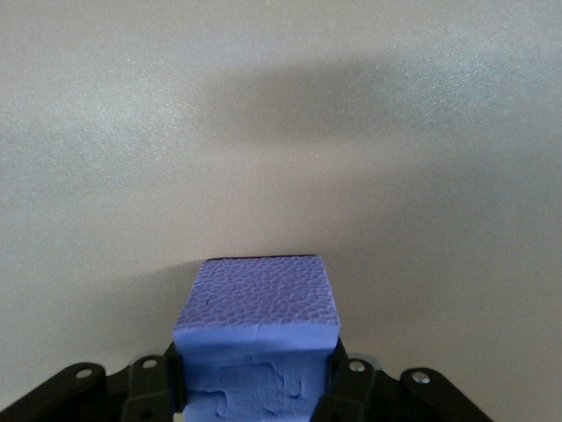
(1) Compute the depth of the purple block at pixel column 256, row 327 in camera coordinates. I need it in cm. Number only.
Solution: 11.9
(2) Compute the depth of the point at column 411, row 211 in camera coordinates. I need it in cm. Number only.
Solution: 17.3
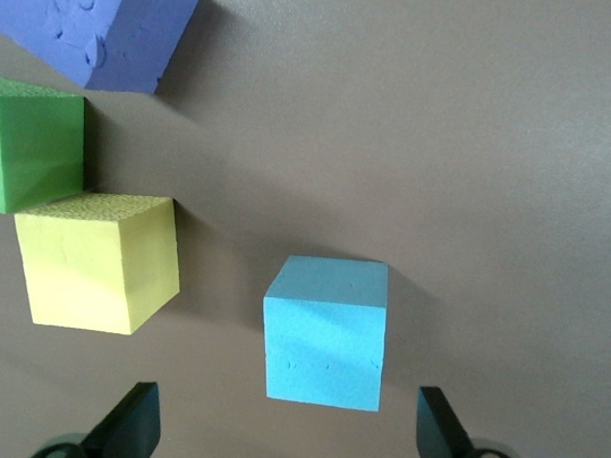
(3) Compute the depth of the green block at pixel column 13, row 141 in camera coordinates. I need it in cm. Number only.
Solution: 22.6
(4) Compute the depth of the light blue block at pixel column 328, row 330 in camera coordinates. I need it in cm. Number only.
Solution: 21.1
